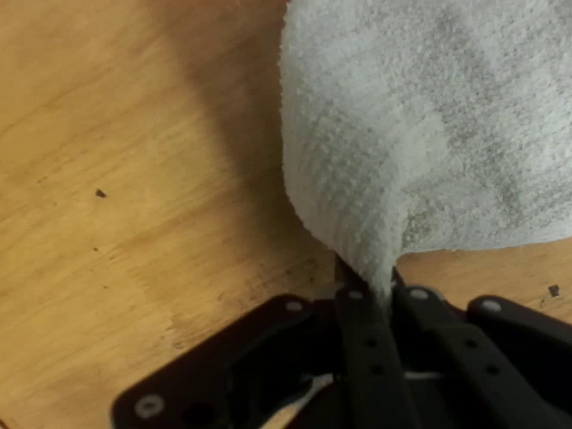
### Estimate the distance from the camera to the spot at (154, 102).
Somewhere near 17.8cm.

### Of the towel near (472, 114) and the spot at (168, 286), is the latter farther from the camera? (Y/N)
Y

### Find the distance between the towel near (472, 114) and the spot at (297, 146).
Just about 6.8cm.

### which one closer to camera, the spot at (221, 67) or the spot at (158, 230)?
The spot at (221, 67) is closer.

### If I drew a straight line from the spot at (158, 230) to the spot at (221, 67), how long would it be?
It's about 7.7cm.

### Can you tell how far the spot at (12, 332) is from the camera?
Depth: 22.1cm.

